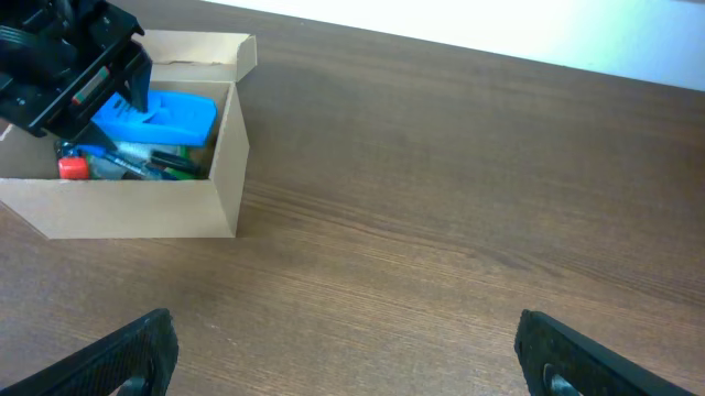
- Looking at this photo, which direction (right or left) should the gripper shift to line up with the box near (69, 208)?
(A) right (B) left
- (B)
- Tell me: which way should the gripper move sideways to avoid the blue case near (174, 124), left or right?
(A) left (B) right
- (B)
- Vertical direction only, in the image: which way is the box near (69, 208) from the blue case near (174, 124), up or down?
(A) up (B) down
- (B)
